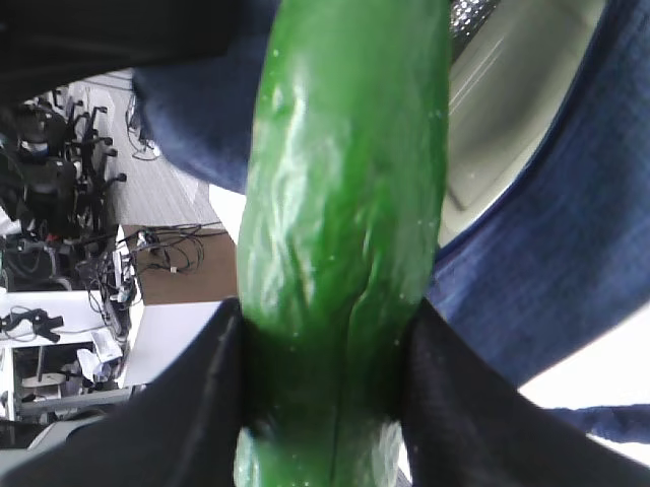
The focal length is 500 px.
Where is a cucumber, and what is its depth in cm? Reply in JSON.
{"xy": [346, 188], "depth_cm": 8.7}
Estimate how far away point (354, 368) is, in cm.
9.8
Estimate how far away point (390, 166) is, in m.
0.088
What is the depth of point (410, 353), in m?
0.098
